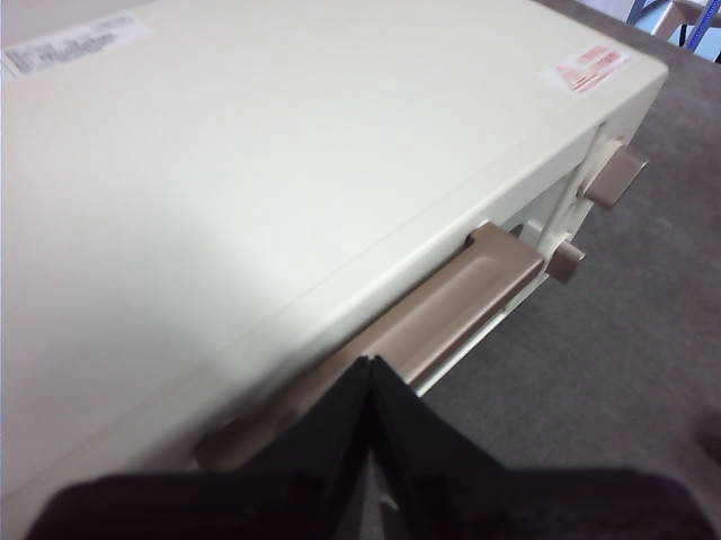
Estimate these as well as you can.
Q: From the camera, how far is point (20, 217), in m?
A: I'd say 0.170 meters.
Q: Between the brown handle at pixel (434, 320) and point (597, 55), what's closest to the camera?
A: The brown handle at pixel (434, 320) is nearer the lens.
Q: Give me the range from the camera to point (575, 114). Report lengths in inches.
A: Its depth is about 8.8 inches.
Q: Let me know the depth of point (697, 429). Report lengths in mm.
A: I'd say 356 millimeters.
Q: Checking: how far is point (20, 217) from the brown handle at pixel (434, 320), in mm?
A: My estimate is 141 millimeters.
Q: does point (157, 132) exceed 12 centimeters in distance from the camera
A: Yep
